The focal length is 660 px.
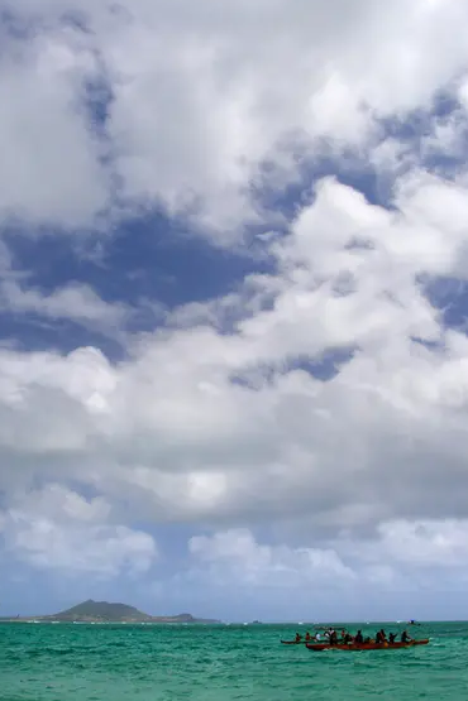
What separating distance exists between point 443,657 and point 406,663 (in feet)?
38.6

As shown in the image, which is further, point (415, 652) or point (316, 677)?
point (415, 652)

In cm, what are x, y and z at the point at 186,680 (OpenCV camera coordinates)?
(-348, 2420, 4850)

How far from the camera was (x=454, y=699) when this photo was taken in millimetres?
37217

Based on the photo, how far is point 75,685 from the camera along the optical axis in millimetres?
44560

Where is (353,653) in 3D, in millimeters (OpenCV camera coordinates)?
(12711, 32286, 70373)

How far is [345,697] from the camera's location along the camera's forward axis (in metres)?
37.8

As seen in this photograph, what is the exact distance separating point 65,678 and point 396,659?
31.2 meters

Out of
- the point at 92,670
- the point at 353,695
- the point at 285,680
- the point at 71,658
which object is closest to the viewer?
the point at 353,695

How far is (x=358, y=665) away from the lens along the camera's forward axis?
188 feet

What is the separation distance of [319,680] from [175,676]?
38.7 feet

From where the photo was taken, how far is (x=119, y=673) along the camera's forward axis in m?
53.0

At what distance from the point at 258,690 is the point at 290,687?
2.40 meters

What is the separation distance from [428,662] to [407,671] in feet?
32.7

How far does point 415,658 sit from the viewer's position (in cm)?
6473

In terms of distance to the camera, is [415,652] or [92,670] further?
[415,652]

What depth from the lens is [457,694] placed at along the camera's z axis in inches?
1544

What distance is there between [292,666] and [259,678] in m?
11.6

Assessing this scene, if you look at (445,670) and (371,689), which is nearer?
(371,689)

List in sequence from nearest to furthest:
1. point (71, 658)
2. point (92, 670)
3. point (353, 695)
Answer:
point (353, 695)
point (92, 670)
point (71, 658)

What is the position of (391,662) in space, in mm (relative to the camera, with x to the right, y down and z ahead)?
(14141, 28056, 59439)

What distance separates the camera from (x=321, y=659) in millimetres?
64207

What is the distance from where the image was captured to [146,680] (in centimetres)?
4825
